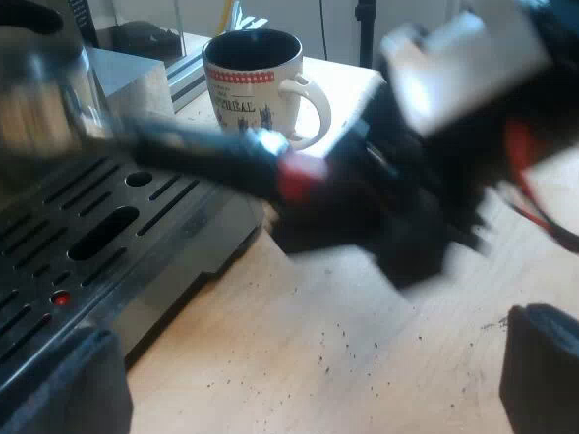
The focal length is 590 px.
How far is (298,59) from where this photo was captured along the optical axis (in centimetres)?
46.6

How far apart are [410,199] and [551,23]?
0.079m

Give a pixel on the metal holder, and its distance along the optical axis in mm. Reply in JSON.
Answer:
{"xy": [30, 103], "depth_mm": 313}

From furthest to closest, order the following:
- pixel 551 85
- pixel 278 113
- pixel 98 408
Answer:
1. pixel 278 113
2. pixel 551 85
3. pixel 98 408

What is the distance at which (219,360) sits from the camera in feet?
1.182

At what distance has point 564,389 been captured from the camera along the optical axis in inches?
3.68

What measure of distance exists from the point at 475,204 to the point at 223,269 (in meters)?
0.224

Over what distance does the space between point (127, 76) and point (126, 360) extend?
0.245 metres

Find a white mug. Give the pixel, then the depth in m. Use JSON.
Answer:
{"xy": [257, 79], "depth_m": 0.453}

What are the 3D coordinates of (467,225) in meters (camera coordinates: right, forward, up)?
(0.073, 0.243, -0.003)

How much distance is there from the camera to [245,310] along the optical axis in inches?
15.44

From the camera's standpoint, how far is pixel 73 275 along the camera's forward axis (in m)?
0.345

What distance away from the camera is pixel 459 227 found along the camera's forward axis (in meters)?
0.241

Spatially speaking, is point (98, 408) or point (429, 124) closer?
point (98, 408)

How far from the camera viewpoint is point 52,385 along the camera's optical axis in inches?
3.64

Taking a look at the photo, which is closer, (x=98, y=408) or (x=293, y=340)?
(x=98, y=408)

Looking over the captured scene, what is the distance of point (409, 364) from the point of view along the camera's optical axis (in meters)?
0.354

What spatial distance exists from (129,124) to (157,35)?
17.51 inches

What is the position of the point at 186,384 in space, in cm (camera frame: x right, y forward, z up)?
(-6.0, 34.8, -9.8)

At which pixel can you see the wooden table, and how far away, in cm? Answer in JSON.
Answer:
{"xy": [345, 349], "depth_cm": 36.5}
